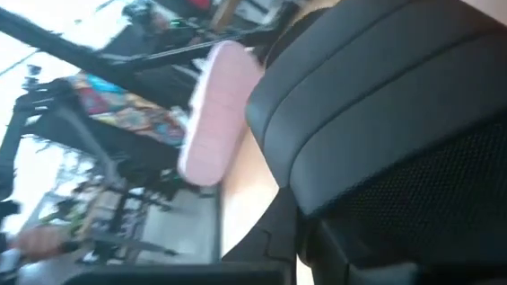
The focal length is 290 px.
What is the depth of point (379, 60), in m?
0.095
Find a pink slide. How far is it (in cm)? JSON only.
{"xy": [231, 75], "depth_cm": 49.5}
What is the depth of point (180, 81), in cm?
61.4
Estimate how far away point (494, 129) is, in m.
0.069
